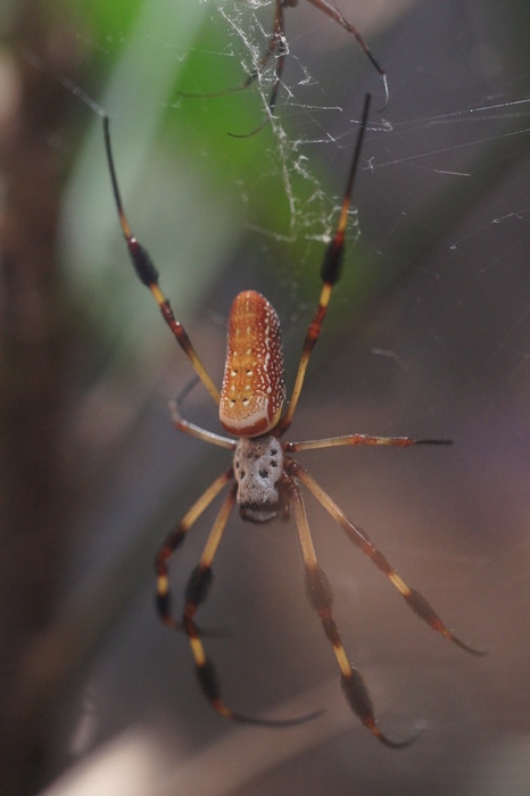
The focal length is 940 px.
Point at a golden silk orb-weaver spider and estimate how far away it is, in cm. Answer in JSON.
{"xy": [267, 464], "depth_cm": 12.4}
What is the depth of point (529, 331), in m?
0.151
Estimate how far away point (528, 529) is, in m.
0.160
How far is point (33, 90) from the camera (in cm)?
16.2
